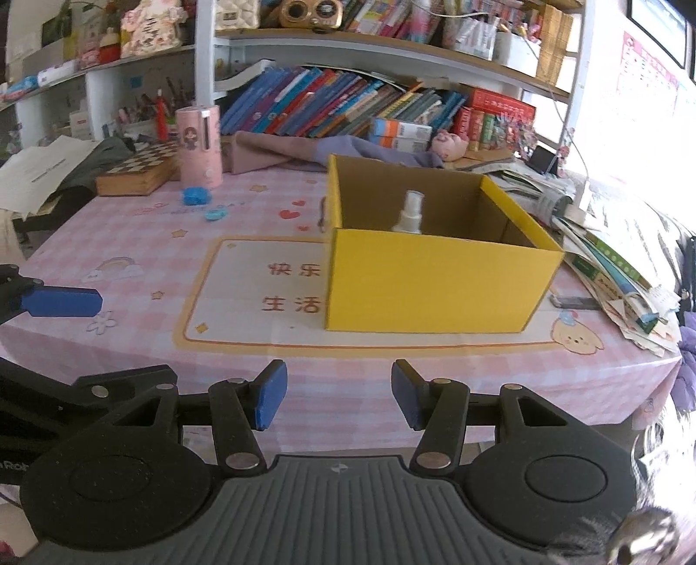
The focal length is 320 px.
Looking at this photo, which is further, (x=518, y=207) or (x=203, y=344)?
(x=518, y=207)

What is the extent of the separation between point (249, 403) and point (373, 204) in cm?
41.7

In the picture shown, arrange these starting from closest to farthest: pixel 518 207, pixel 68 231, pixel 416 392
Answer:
1. pixel 416 392
2. pixel 518 207
3. pixel 68 231

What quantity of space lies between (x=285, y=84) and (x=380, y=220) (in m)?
0.50

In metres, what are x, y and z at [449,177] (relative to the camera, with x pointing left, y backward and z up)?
(-0.164, -0.439, 0.164)

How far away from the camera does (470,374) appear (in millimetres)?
301

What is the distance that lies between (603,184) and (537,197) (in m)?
0.74

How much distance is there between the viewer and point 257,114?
73.9cm

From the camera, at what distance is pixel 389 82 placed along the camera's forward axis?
68.4 centimetres

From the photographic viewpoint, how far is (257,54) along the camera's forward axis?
2.561 ft

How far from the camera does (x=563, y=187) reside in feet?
1.93

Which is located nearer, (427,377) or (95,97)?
(427,377)

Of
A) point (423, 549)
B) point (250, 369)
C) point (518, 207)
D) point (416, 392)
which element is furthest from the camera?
point (518, 207)

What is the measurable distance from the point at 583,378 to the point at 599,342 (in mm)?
80

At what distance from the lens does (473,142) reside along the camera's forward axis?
2.488 feet

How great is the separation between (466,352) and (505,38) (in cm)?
74.0

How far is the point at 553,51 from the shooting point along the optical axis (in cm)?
55.0

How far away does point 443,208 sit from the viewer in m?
0.47

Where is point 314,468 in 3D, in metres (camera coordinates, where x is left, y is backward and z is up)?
(0.004, -0.055, -0.034)

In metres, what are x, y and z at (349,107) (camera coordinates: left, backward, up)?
(-0.032, -0.735, 0.465)

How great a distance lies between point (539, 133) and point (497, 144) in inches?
7.83

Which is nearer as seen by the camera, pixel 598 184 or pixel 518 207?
pixel 518 207

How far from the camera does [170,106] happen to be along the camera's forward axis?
790 millimetres
